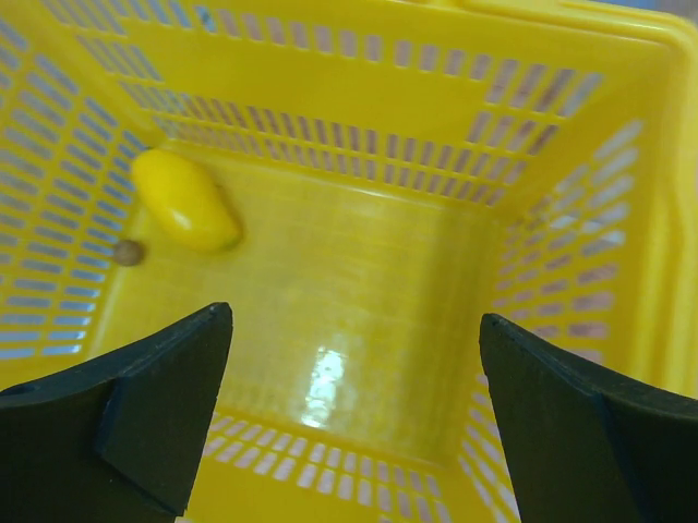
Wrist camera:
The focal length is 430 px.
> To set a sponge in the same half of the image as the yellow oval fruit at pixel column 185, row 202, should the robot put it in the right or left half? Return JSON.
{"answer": "left"}
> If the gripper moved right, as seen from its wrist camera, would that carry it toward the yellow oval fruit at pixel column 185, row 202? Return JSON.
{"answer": "no"}
